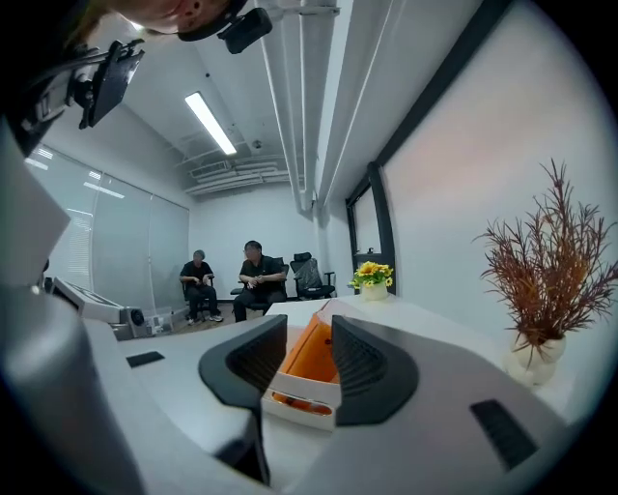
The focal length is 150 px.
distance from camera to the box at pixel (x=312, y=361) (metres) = 0.13
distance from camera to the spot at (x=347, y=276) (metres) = 2.13
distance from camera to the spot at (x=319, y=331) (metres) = 0.14
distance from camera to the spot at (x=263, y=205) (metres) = 3.26
